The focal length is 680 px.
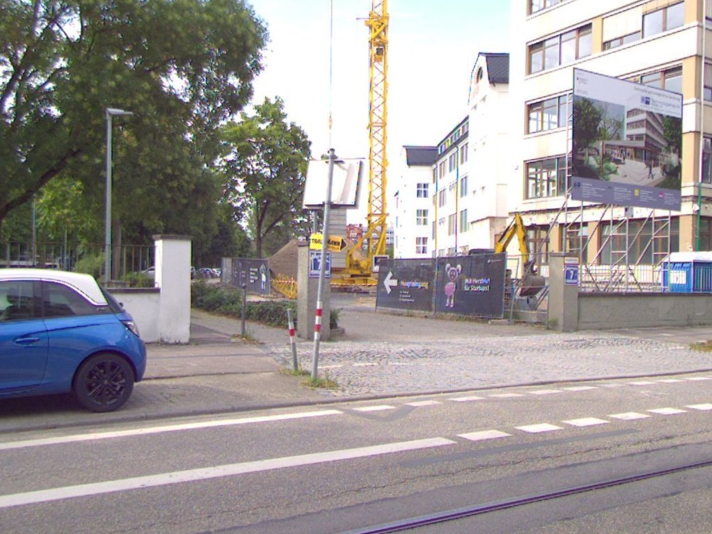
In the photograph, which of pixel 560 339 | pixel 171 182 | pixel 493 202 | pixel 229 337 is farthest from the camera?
pixel 493 202

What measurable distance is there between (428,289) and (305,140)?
24859 mm

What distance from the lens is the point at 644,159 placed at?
2085 cm

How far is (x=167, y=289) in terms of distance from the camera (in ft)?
40.0

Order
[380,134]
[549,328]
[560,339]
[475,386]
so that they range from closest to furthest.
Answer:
[475,386], [560,339], [549,328], [380,134]

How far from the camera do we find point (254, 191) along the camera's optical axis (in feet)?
135

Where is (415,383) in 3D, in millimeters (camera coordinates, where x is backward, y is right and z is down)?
(-9428, 820, 1551)

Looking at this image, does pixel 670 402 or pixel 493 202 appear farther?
pixel 493 202

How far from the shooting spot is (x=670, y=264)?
77.3 ft

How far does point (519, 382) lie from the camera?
967 centimetres

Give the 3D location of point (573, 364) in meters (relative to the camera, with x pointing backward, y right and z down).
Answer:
(-12.15, 3.80, 1.64)

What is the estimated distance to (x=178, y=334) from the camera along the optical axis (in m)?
12.3

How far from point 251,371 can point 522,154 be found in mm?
39790

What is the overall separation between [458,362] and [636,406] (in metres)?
4.06

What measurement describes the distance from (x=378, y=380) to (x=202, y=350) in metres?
3.28

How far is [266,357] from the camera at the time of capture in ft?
35.5

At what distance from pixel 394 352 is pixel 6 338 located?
22.8 ft

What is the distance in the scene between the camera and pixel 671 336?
1671cm

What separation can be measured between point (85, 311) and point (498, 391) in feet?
16.9

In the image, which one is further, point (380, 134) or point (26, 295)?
point (380, 134)

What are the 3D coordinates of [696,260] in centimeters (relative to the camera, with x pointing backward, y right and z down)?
(-2336, 1132, -19)

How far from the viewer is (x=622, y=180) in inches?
796

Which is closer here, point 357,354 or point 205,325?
point 357,354
